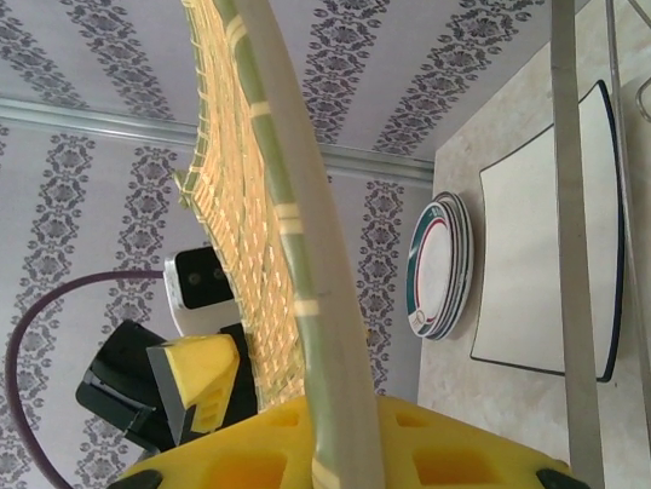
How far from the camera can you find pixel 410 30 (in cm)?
48.6

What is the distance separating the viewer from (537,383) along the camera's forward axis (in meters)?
0.416

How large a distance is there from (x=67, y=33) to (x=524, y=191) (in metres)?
0.556

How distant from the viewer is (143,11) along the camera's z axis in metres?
0.512

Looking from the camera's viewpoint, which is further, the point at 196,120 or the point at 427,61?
the point at 196,120

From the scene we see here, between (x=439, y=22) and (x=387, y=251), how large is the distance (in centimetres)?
43.9

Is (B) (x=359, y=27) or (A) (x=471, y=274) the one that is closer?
(B) (x=359, y=27)

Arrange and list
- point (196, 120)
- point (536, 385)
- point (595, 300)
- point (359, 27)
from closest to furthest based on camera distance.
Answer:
point (595, 300) → point (536, 385) → point (359, 27) → point (196, 120)

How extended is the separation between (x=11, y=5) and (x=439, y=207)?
551 mm

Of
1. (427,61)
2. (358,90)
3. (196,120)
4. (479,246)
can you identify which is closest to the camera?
(427,61)

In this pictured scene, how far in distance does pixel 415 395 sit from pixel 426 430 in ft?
2.541

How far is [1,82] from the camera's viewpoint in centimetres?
72.9

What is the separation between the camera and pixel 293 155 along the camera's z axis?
2.55 inches

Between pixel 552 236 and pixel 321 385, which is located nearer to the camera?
pixel 321 385

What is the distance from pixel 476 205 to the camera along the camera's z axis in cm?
60.4

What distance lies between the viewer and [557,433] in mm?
378

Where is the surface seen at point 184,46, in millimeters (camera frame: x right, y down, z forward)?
(-168, -237, 571)

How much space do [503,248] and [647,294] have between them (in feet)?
0.688

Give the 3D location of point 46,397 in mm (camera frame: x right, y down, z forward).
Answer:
(-427, 235, 744)

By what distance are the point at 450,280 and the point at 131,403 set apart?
0.363 m

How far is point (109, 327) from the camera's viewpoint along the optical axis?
769mm

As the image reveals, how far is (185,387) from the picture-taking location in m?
0.247

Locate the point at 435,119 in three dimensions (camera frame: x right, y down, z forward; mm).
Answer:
(158, -180, 676)
